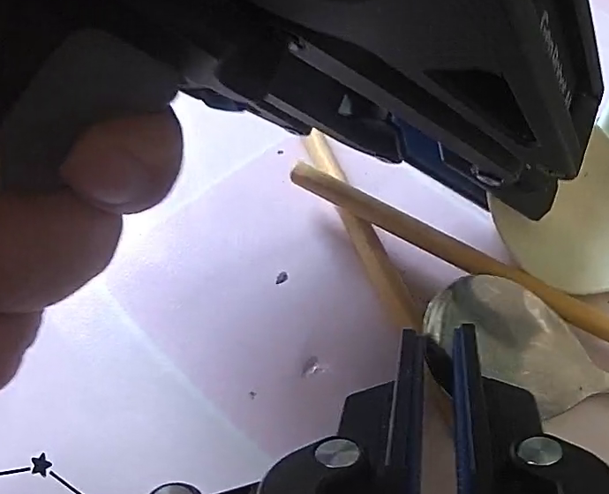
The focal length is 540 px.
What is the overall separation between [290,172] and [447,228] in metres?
0.051

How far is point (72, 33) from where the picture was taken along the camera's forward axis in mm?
55

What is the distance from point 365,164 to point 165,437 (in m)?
0.106

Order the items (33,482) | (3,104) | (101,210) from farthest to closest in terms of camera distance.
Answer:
(33,482) → (101,210) → (3,104)

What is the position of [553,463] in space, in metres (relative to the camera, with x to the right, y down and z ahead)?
(0.036, 0.034, 0.071)

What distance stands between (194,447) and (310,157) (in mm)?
100

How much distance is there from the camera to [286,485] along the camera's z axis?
0.248ft

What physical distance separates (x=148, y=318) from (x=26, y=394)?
0.040 m

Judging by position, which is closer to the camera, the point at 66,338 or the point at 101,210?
the point at 101,210

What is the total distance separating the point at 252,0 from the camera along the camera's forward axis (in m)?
0.066

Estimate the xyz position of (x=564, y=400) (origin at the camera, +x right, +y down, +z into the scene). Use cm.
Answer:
(6.4, 4.1, 12.3)

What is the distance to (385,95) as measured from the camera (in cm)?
8.7

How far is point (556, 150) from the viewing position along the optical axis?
0.265 feet

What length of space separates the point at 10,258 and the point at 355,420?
64 millimetres

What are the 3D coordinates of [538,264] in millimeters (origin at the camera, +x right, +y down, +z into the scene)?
(66, 5, 143)

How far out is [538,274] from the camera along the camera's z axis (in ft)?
0.466

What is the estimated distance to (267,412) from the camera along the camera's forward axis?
0.413ft

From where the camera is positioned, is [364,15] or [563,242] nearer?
[364,15]

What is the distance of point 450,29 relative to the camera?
57 millimetres

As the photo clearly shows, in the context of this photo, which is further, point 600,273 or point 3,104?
point 600,273

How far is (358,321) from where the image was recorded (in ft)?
0.464

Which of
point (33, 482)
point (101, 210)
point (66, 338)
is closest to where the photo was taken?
point (101, 210)
